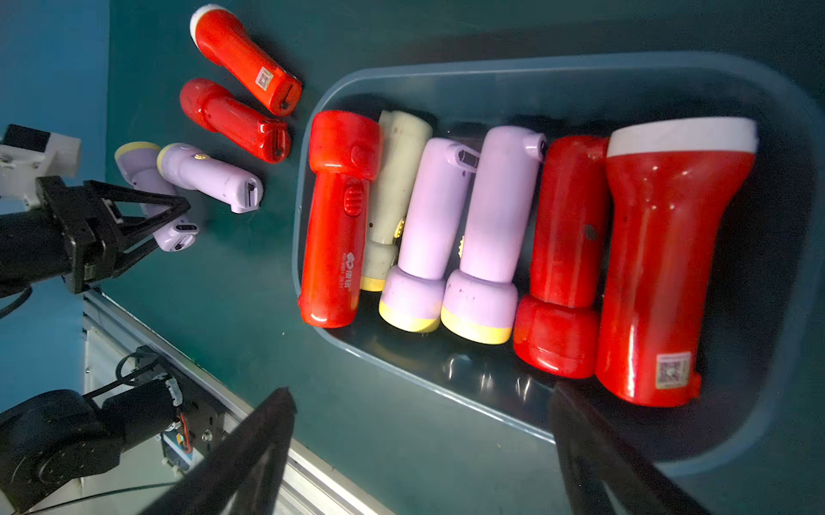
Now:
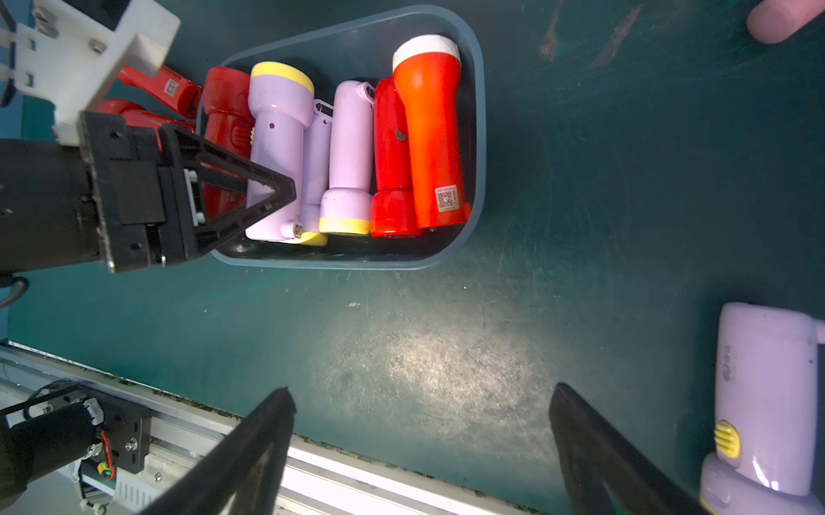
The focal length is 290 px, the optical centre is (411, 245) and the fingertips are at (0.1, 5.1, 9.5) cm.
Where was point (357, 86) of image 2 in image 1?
[526, 138]
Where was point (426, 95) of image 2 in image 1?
[672, 216]
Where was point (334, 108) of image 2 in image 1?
[480, 158]
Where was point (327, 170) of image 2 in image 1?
[457, 238]
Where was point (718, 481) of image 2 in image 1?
out of view
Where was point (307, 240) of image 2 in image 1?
[422, 329]
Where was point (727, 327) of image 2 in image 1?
out of view
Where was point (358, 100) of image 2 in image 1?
[523, 159]
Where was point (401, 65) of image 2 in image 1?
[629, 156]
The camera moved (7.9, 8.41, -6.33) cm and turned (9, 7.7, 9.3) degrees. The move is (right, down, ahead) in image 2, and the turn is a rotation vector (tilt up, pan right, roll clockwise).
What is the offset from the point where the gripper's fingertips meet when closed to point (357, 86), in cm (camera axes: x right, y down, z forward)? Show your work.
In image 1: (526, 138)
Lens distortion: small
Corrected for the turn = (526, 138) rotated by (-9, -7.7, -9.3) degrees = (465, 178)
Parallax in x = 465 − 357 = 108 px
Pixels from centre = 465 − 411 = 54 px
Depth = (focal length × move right − pixels from centre × move ahead) ÷ parallax = (290 × 7.9 − 54 × (-6.33)) ÷ 108 = (2291 − (-341.82)) ÷ 108 = 2632.82 ÷ 108 = 24.4 cm
Right of the camera ≈ -4.6 cm
Down from the camera ≈ -12.4 cm
From the fingertips = (right, down, depth) − fingertips = (-4.6, -12.4, 24.4) − (0.1, 5.1, 9.5) = (-4.7, -17.5, 14.9) cm
Between the fingers? no
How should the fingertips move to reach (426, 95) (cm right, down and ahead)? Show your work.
In image 1: (672, 216)
Lens distortion: small
Corrected for the turn = (672, 216) rotated by (-9, -7.7, -9.3) degrees = (603, 228)
Parallax in x = 603 − 426 = 177 px
Pixels from centre = 603 − 411 = 192 px
Depth = (focal length × move right − pixels from centre × move ahead) ÷ parallax = (290 × 7.9 − 192 × (-6.33)) ÷ 177 = (2291 − (-1215.36)) ÷ 177 = 3506.36 ÷ 177 = 19.8 cm
Right of the camera ≈ 1.1 cm
Down from the camera ≈ -9.5 cm
From the fingertips = (right, down, depth) − fingertips = (1.1, -9.5, 19.8) − (0.1, 5.1, 9.5) = (1.0, -14.6, 10.3) cm
Between the fingers? no
